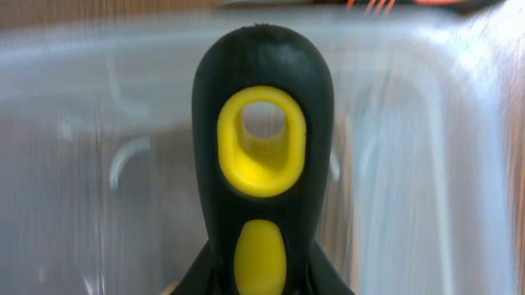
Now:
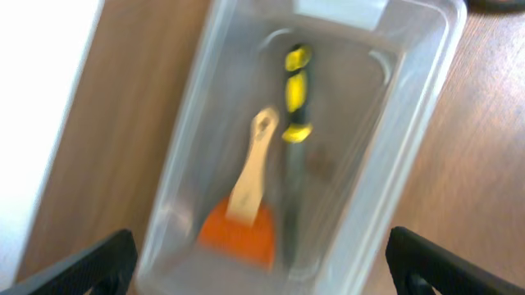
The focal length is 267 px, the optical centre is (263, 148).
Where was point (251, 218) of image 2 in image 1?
out of view
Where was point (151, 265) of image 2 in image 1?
out of view
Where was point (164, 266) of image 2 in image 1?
out of view
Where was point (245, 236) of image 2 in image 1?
out of view
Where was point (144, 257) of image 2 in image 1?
out of view
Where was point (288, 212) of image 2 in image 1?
out of view
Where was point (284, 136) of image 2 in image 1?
out of view
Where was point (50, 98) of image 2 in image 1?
out of view
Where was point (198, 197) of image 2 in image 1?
out of view
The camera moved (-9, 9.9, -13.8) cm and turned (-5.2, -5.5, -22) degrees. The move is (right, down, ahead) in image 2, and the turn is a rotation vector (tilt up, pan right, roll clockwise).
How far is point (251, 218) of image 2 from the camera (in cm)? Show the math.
Same point in image 1: out of view, so can't triangulate
Depth ≈ 32.6 cm
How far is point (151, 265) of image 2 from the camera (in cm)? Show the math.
Same point in image 1: out of view, so can't triangulate
Depth ≈ 37.7 cm
